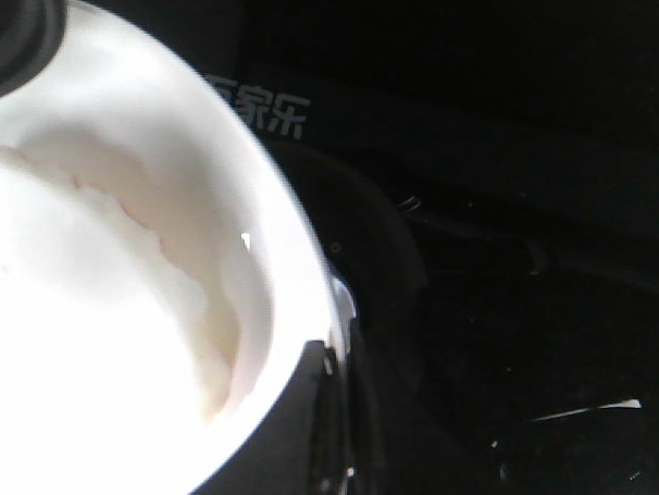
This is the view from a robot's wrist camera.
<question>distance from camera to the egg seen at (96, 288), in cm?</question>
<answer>Roughly 13.1 cm from the viewpoint.</answer>
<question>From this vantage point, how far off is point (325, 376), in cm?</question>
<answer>Close to 8.6 cm.</answer>
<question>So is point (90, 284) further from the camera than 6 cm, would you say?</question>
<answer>yes</answer>
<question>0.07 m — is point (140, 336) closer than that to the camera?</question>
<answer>no</answer>
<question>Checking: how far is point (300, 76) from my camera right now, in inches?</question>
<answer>Approximately 7.4 in.</answer>
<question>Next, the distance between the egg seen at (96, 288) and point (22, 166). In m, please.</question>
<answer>approx 0.035 m</answer>
